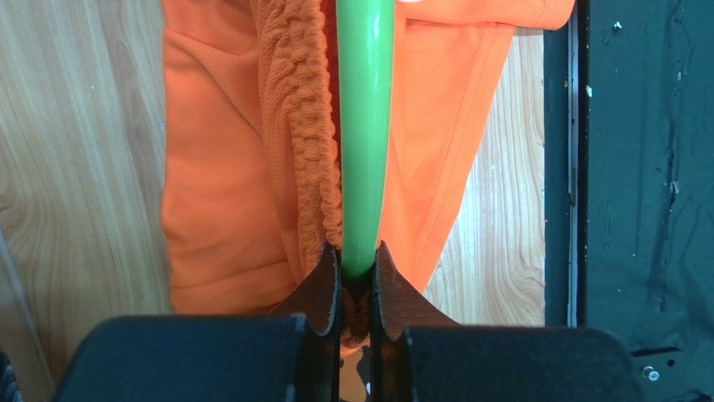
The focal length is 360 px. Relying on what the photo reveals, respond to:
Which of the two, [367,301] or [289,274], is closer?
[367,301]

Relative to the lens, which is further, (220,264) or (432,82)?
(432,82)

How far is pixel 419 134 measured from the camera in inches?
9.43

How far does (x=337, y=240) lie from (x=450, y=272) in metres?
0.163

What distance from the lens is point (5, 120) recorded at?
0.709ft

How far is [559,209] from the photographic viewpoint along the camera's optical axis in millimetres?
263

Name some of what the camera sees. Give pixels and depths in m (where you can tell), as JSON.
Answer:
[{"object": "hanger", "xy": [364, 125]}, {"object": "shorts", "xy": [218, 184], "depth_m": 0.216}]

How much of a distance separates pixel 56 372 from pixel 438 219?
28.6cm

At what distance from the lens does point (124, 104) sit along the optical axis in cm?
22.1

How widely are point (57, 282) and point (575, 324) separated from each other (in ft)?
1.233

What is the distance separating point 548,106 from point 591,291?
0.477 ft

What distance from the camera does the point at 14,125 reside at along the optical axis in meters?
0.217

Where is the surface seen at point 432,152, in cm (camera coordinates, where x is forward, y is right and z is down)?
(24.3, 4.7, -3.5)

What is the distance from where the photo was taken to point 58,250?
234 mm

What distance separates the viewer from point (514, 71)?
0.786 ft

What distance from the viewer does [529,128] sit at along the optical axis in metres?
0.248

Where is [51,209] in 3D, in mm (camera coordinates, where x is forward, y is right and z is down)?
(228, -198, 3)

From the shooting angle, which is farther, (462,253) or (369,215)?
(462,253)
